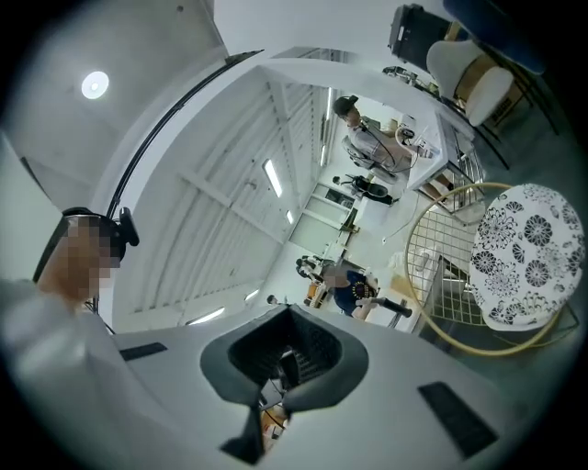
Comparing the point at (239, 181) and the point at (394, 189), the more distant object is the point at (394, 189).
distance from the point at (211, 205) to the point at (219, 258) is roughly 1.1 metres
The point at (177, 295) lies at roughly 1.8 metres from the camera.
The depth of the point at (219, 258) is 2.5 metres.
